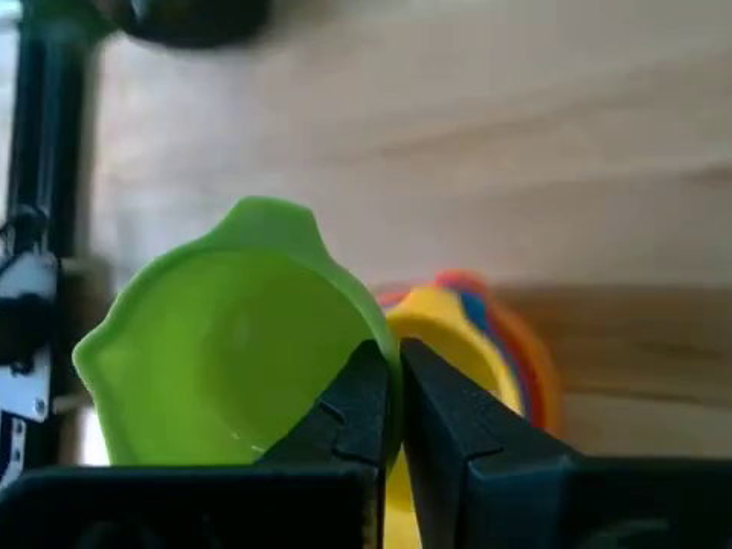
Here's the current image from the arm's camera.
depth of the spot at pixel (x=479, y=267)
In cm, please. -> About 22.7 cm.
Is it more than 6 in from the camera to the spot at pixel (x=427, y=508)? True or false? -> false
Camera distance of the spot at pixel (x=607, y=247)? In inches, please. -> That's 7.9 in.
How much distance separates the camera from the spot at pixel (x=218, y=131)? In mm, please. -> It's about 318 mm away.
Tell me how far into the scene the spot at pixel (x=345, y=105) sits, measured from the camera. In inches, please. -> 10.6 in.
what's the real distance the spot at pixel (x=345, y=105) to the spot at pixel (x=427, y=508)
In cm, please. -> It comes to 23.2 cm.
